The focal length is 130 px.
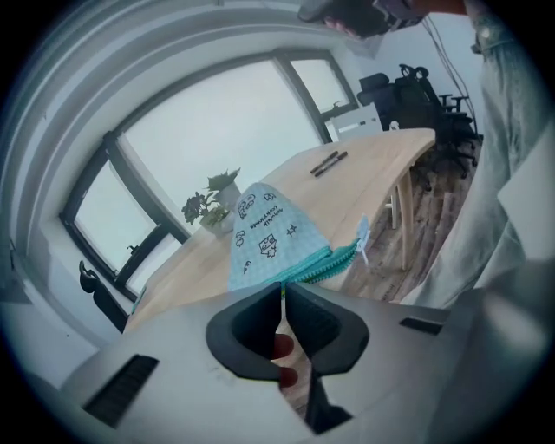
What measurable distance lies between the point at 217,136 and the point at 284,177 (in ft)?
2.666

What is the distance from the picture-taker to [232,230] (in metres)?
0.359

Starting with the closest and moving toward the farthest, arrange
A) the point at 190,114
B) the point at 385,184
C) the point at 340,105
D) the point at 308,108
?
the point at 385,184 → the point at 190,114 → the point at 308,108 → the point at 340,105

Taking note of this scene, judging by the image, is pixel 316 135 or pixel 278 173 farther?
pixel 316 135

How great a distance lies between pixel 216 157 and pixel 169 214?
588 millimetres

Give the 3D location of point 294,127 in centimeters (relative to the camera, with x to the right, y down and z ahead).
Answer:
(14.2, -92.2, 114.2)

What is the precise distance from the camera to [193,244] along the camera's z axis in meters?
0.497

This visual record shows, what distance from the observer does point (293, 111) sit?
3.552 feet

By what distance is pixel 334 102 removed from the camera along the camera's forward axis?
47.86 inches

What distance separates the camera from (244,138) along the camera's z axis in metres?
0.978

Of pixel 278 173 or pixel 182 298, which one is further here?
pixel 278 173

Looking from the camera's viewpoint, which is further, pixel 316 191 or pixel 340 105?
pixel 340 105

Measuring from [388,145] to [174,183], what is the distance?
4.137 feet

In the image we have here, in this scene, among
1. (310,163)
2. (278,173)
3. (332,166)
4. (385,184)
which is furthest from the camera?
(278,173)

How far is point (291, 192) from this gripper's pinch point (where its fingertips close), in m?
0.265

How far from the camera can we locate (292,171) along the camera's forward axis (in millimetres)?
519

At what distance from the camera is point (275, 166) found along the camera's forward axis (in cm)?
117.4

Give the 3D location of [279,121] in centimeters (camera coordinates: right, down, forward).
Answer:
(-0.5, -92.8, 106.1)

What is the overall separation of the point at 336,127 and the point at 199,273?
49.97 inches

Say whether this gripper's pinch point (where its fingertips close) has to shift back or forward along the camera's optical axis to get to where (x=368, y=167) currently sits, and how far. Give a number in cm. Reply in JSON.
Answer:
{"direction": "forward", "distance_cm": 12.5}

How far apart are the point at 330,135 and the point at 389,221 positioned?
1.099 metres

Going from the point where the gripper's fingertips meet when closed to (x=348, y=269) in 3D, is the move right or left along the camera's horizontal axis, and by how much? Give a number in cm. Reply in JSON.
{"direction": "right", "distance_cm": 6.5}

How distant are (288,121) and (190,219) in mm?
1260

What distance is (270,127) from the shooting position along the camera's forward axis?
3.418 feet

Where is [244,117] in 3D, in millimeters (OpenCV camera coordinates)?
(-300, -876, 925)

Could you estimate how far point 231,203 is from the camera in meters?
0.467

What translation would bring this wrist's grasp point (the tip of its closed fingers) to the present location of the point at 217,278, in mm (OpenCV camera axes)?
(-128, 59, 113)
